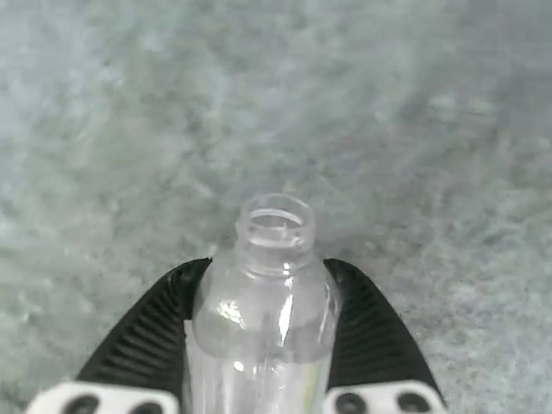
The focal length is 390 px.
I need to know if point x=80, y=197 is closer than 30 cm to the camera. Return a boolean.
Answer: True
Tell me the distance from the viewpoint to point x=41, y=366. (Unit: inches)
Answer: 6.4 in.
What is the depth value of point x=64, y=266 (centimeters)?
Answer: 13.9 cm.
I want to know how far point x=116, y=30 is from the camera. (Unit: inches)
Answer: 4.1 in.
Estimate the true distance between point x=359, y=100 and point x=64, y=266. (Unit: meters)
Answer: 0.115 m.
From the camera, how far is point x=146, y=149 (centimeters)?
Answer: 11.9 cm.
